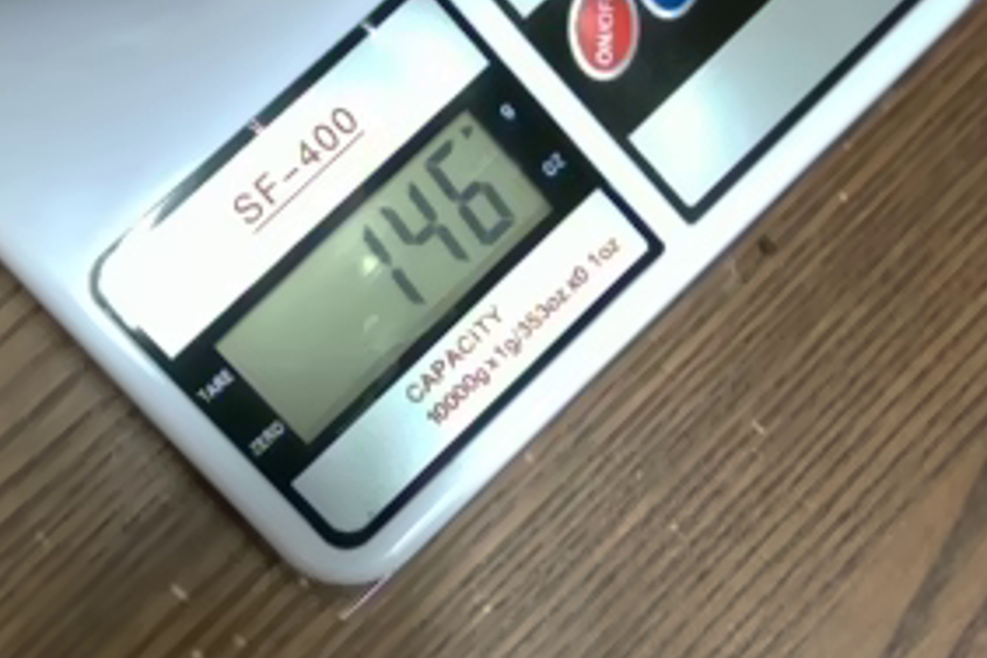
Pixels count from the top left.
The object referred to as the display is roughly 5.1cm long.
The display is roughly 1.9cm across.
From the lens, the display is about 16.8cm away.
